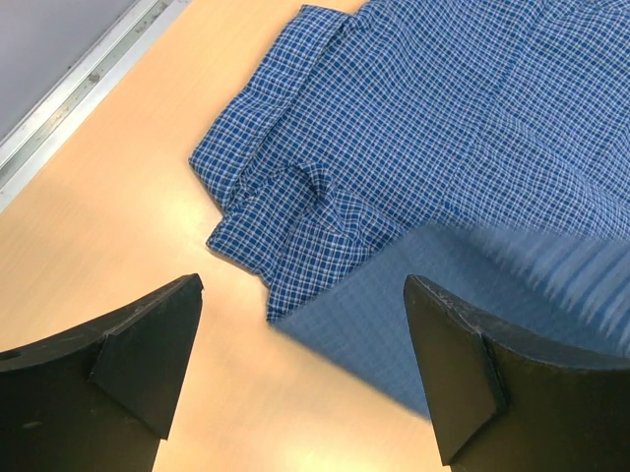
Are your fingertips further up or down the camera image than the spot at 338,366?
Up.
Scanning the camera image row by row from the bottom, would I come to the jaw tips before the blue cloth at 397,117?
Yes.
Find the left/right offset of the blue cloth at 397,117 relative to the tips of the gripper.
Right: 7.2 cm.
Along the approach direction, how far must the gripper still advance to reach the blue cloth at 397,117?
19.6 cm.
